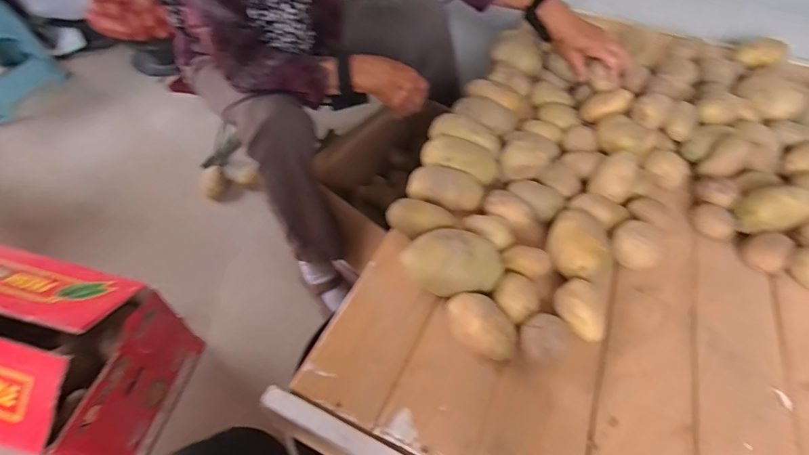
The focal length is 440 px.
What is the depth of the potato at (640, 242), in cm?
57.1
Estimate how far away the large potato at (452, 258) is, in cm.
51.9
